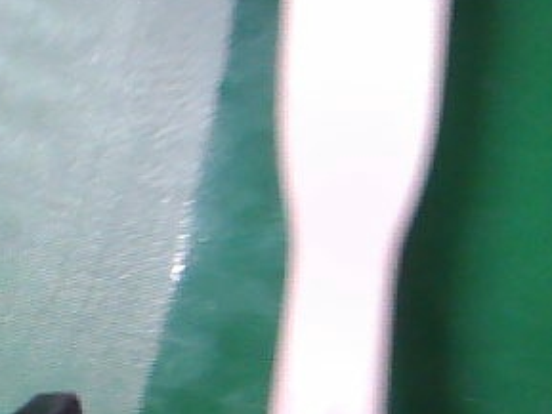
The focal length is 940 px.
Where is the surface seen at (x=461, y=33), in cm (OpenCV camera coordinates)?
(5.7, -5.4, 28.9)

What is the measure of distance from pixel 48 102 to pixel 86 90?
0.041ft

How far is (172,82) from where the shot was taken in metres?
0.29

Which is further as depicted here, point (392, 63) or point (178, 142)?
point (178, 142)

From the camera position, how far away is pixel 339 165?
228mm

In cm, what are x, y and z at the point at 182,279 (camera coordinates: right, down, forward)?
(-2.8, 2.2, 28.9)

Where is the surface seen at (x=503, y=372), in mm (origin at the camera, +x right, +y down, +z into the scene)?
(68, 50, 278)

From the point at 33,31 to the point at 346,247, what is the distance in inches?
5.40

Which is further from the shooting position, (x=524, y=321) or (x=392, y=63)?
(x=524, y=321)

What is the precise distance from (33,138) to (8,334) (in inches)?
2.39

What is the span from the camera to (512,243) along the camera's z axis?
0.921 ft

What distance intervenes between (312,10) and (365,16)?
1.4cm

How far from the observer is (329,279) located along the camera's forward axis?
0.22 meters

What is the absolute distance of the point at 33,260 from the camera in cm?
29.4

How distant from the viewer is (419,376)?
281mm

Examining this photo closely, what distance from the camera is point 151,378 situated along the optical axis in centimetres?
28.7

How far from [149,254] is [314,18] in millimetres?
95

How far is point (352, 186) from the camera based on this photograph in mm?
227

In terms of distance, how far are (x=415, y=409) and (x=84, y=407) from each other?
9.9 cm

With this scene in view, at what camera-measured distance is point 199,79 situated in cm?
29.5

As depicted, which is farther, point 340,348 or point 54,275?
point 54,275
